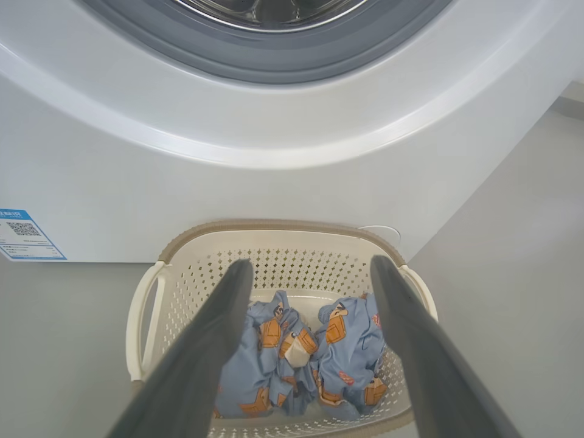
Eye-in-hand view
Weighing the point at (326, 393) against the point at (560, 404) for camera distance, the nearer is the point at (326, 393).
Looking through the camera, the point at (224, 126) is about thirty centimetres away.
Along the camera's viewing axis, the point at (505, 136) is thirty centimetres out.
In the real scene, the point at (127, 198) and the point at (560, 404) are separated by seventy centimetres, point to point.
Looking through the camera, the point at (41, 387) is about thirty-five centimetres away.
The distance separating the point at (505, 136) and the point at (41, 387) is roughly sixty centimetres.
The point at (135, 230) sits thirty-eight centimetres from the camera.
